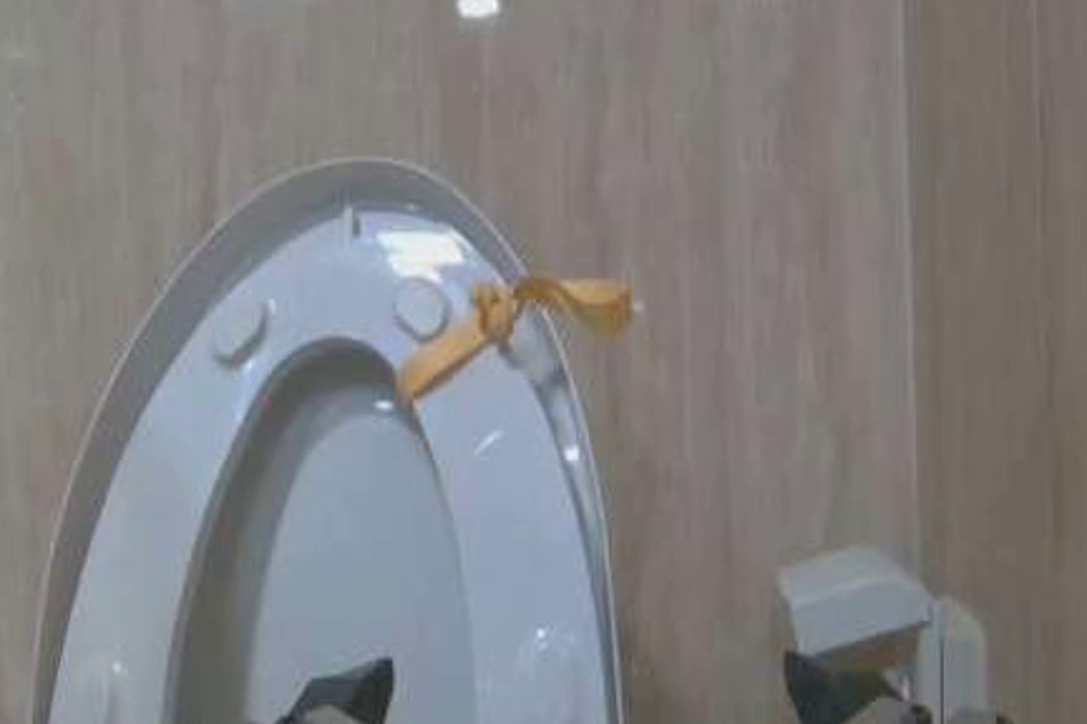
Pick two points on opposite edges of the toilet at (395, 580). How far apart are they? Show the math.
True size ≈ 36.0 cm
Opposite edges: (44, 610), (608, 563)
Apparent size = √((608 − 44)² + (610 − 563)²) = 566 px
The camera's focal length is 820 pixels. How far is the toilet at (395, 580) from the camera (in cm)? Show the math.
Distance from the camera = focal length × true size ÷ apparent size = 820 × 36.0 ÷ 566 = 52.2 cm
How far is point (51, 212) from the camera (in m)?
0.867
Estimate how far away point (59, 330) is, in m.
0.866
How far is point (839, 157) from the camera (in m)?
0.777
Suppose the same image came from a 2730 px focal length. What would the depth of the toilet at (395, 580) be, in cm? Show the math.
Distance from the camera = focal length × true size ÷ apparent size = 2730 × 36.0 ÷ 566 = 173.6 cm
